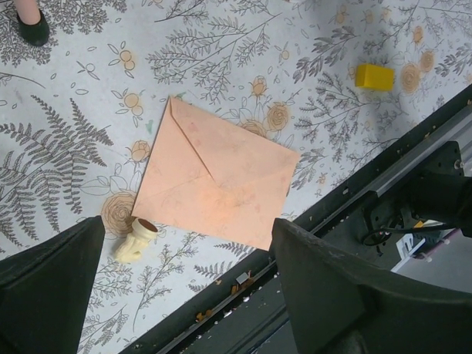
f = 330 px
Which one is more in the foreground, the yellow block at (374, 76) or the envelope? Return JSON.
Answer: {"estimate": "envelope"}
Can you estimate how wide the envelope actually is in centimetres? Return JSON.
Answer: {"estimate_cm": 11.1}
